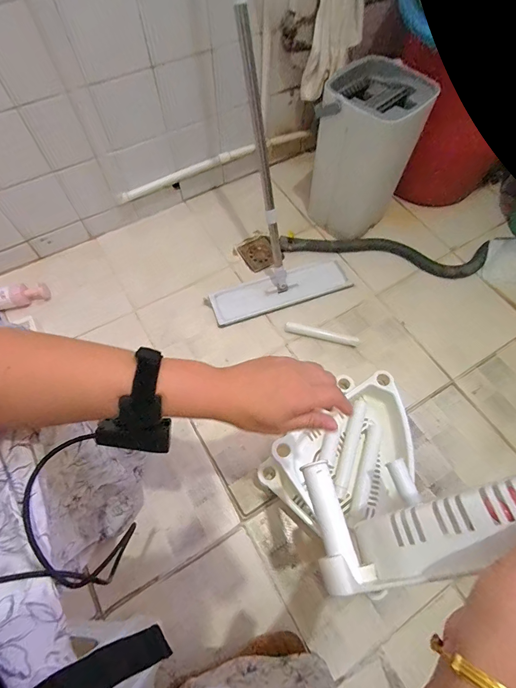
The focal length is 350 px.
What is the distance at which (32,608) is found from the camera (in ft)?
0.985

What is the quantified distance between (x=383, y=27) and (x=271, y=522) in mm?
1398

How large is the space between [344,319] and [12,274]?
988 millimetres

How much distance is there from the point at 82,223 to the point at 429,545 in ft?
3.747

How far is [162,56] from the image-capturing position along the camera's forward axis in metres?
0.814

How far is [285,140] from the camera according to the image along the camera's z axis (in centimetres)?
117.9

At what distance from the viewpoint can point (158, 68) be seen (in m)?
0.831

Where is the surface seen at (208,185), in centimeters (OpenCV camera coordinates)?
(-16.4, -52.5, 116.5)

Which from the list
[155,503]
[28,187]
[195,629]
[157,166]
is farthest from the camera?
[157,166]

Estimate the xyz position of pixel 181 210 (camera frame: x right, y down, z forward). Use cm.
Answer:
(-25.7, -44.8, 118.0)

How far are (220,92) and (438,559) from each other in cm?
109.6

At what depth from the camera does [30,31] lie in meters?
0.672

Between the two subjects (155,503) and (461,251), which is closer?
(155,503)

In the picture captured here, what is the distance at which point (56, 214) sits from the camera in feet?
3.261

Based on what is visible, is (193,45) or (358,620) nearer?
(358,620)

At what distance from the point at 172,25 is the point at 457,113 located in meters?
0.772

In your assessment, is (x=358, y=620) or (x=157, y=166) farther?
(x=157, y=166)

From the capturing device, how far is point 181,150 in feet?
3.355

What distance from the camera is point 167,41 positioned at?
0.795m

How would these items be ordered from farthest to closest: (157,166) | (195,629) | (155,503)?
1. (157,166)
2. (155,503)
3. (195,629)

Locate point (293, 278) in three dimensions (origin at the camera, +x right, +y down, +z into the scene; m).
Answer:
(0.102, -0.186, 1.006)

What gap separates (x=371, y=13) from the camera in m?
1.015

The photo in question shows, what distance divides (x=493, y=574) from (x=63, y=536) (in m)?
0.439
